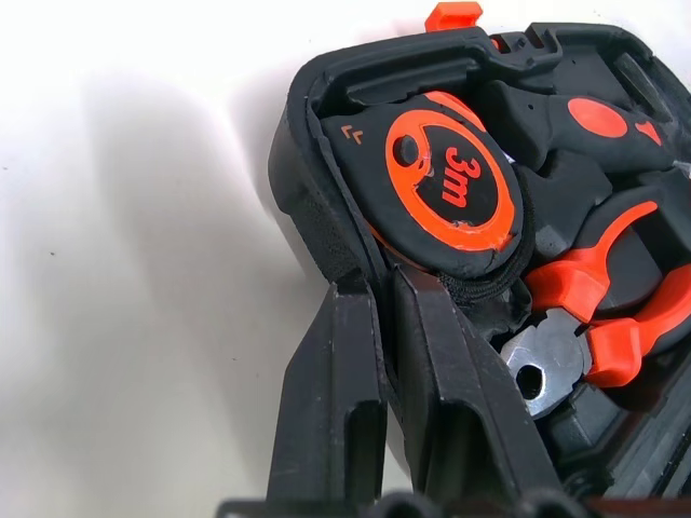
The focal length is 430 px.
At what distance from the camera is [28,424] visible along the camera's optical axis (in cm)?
8.6

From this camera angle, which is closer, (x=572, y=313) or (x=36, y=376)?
(x=36, y=376)

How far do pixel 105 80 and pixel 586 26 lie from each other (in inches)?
7.79

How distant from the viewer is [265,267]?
0.379ft

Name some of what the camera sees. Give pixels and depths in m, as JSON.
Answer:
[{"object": "tape measure", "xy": [448, 183], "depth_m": 0.114}]

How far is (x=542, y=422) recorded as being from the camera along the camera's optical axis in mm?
115

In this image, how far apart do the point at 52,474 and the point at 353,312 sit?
0.227 ft

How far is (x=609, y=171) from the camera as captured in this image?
15.8cm

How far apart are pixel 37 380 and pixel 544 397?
12.0 centimetres

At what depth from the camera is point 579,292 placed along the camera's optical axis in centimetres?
12.4

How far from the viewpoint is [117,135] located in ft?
0.368

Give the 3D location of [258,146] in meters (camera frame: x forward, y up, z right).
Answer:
(0.128, 0.035, -0.026)

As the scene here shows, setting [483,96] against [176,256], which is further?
[483,96]

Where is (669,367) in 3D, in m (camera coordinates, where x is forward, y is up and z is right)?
(0.134, -0.034, 0.103)

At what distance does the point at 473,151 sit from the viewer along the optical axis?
124 mm

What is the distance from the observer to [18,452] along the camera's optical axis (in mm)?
84

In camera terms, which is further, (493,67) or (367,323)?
(493,67)
